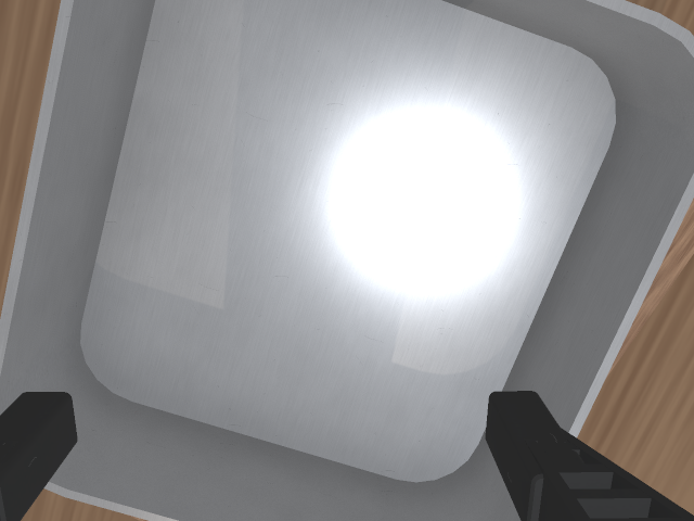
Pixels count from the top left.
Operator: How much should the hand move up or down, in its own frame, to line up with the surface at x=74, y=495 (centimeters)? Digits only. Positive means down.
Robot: 11.1
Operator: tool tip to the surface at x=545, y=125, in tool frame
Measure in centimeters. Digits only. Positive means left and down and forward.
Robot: [-12.1, -4.8, 19.7]
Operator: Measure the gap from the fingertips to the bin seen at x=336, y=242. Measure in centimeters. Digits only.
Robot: 19.9
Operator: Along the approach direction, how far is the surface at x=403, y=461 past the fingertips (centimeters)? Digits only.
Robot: 19.3
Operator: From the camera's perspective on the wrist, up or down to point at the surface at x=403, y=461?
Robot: down
